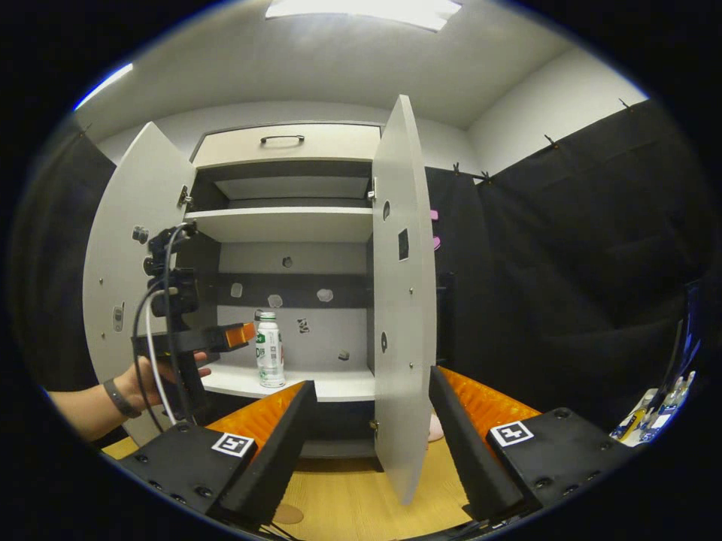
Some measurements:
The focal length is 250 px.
**Question:** Compared with pixel column 201, row 323, is pixel column 363, row 291 closer to the camera? Write 1 for yes and 0 for no.
**Answer:** 0

**Question:** Compared with pixel column 506, row 126, is pixel column 414, row 341 closer to the camera? Write 1 for yes and 0 for no.
**Answer:** 1

**Question:** Compared with pixel column 231, row 282, is pixel column 219, row 387 closer to the camera? Write 1 for yes and 0 for no.
**Answer:** 1

**Question:** Give me the range from the camera to pixel column 538, row 235.
**Answer:** 83.3 centimeters

**Question:** Please estimate how far pixel column 201, row 323 lies from pixel column 506, row 126.
**Answer:** 204.8 centimeters

**Question:** Estimate the real-world distance between pixel column 231, row 282 and pixel column 219, row 387.
**Answer:** 42.3 centimeters

